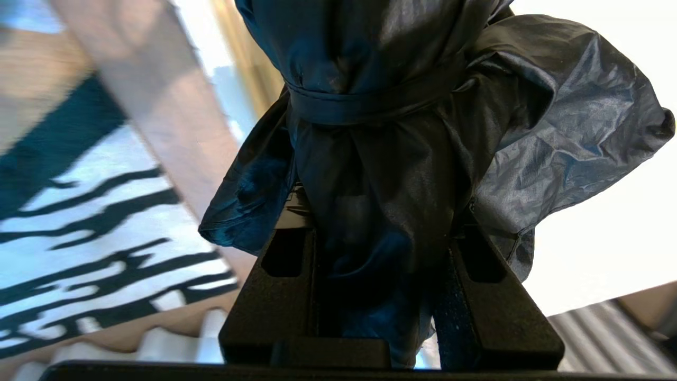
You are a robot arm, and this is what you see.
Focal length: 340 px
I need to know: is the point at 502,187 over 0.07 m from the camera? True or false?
True

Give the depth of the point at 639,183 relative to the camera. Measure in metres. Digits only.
0.32

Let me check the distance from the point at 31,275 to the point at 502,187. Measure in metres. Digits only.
1.01

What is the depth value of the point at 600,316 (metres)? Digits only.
0.64

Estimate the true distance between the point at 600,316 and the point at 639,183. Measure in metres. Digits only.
0.45

